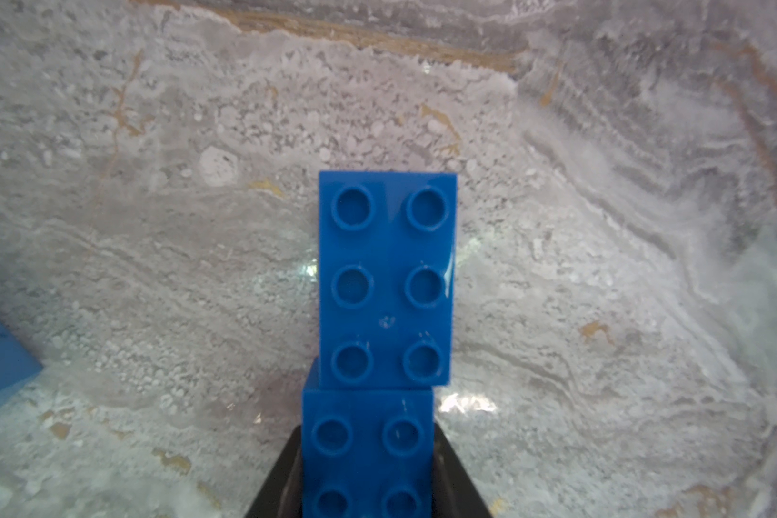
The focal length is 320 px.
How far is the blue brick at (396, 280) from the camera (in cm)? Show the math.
True size ≈ 3.0 cm
Opposite edges: (319, 279), (452, 282)
Size in the image = √((452 - 319)² + (282 - 279)²) = 133 px
Depth = focal length · true size / size in the image = 320 · 3.0 / 133 = 7.2 cm
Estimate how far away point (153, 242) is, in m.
0.089
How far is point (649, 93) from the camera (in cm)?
9.2
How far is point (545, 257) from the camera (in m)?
0.096
